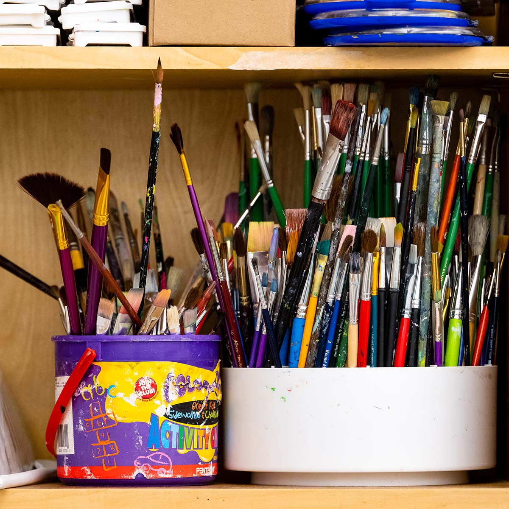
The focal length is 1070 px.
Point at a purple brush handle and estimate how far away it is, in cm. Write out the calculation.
Position in the image: (211, 266)
Endpoints: (190, 185), (237, 367)
Apparent span = √((237 - 190)² + (367 - 185)²) = 188 px
True span ≈ 20.5 cm
Distance from the camera = focal length · true span / apparent span = 1070 · 20.5 / 188 = 116.7 cm
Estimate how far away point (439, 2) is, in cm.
110.0
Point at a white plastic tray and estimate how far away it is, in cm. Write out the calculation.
Position in the image: (108, 34)
Endpoints: (69, 35), (144, 33)
Apparent span = √((144 - 69)² + (35 - 33)²) = 75 px
True span ≈ 7.9 cm
Distance from the camera = focal length · true span / apparent span = 1070 · 7.9 / 75 = 112.7 cm
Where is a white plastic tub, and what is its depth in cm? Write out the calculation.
Position in the image: (360, 425)
Endpoints: (224, 425), (494, 423)
Apparent span = √((494 - 224)² + (425 - 423)²) = 270 px
True span ≈ 28.2 cm
Distance from the camera = focal length · true span / apparent span = 1070 · 28.2 / 270 = 111.8 cm
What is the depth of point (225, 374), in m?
1.168
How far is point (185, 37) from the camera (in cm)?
111.8
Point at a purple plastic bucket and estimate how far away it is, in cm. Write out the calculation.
Position in the image: (140, 410)
Endpoints: (58, 433), (219, 387)
Apparent span = √((219 - 58)² + (433 - 387)²) = 167 px
True span ≈ 17.6 cm
Distance from the camera = focal length · true span / apparent span = 1070 · 17.6 / 167 = 112.8 cm
